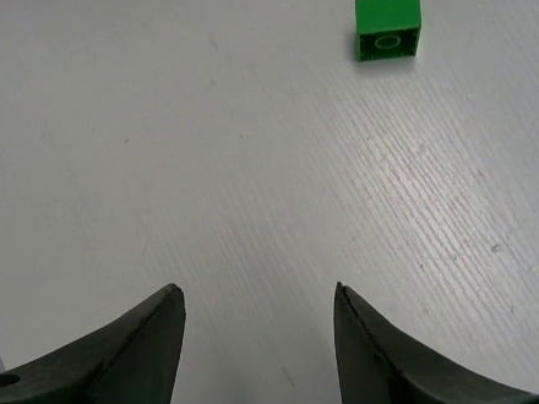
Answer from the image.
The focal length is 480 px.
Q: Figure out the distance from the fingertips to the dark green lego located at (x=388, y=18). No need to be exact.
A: 17 cm.
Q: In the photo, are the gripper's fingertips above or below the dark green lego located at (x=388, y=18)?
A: Below.
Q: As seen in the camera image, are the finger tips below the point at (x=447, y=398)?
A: No.
